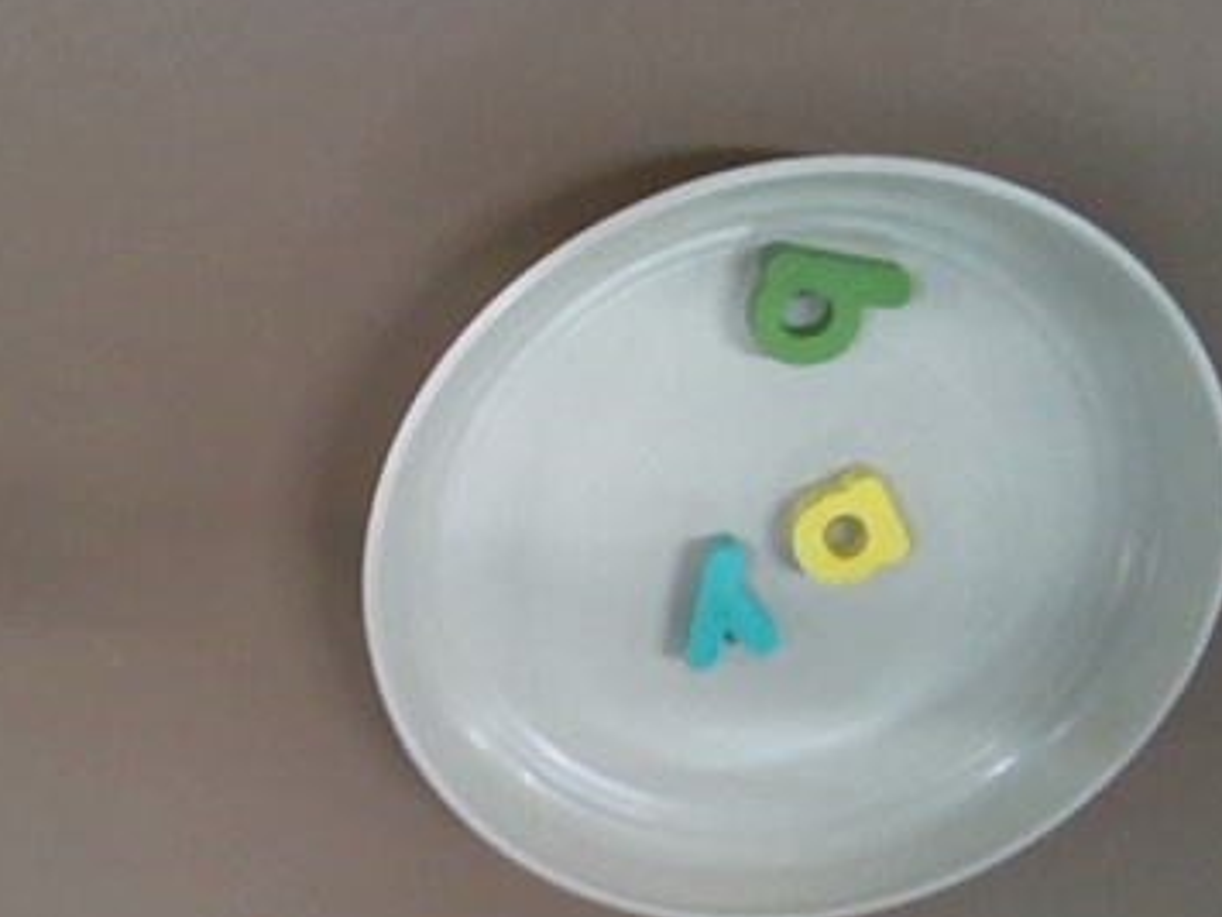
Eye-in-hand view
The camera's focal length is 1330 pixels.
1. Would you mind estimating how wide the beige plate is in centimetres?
19.7
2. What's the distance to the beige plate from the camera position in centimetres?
34.6
